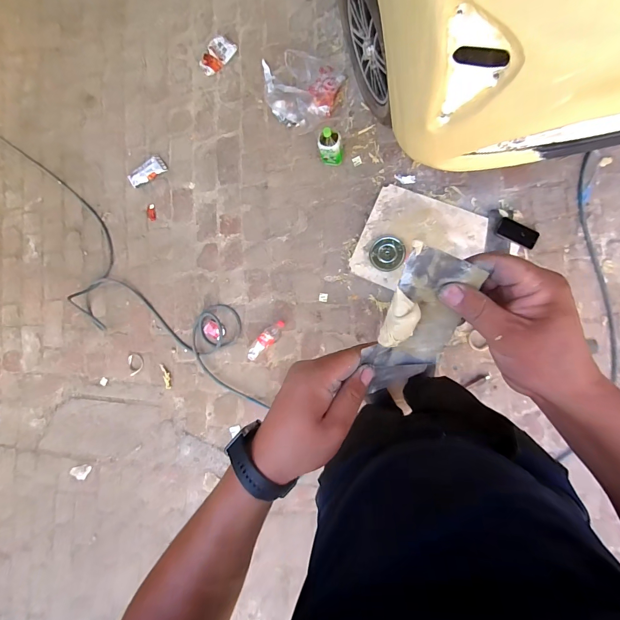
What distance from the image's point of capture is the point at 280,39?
1.489m

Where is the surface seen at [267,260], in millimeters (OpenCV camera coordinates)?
(-189, -220, 1488)

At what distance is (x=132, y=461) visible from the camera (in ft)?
5.248

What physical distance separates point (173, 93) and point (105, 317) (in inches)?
43.42

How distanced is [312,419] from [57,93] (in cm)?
217.9

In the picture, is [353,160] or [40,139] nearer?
[353,160]

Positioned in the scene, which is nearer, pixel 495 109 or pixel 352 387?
pixel 352 387

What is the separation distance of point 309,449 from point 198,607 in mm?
196

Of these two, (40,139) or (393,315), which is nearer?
(393,315)

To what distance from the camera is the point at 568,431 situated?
29.0 cm

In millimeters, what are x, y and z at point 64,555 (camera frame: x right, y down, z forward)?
(-1205, 1202, 1638)

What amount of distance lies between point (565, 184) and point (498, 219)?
0.273 m

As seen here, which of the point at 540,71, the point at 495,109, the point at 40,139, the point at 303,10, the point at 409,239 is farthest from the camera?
the point at 40,139

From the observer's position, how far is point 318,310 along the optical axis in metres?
1.451

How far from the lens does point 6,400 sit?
173.4 cm

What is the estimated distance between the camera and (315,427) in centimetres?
28.5

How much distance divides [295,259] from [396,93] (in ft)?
2.383

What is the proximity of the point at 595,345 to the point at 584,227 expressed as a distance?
44.2cm

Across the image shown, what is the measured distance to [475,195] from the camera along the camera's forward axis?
51.80 inches

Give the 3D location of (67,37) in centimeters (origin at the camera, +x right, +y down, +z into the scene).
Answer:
(-118.9, -133.7, 164.2)

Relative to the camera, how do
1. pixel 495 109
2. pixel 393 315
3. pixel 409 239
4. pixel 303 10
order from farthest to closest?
pixel 303 10, pixel 409 239, pixel 495 109, pixel 393 315

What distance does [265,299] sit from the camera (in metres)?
1.508

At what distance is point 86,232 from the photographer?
163.4 centimetres
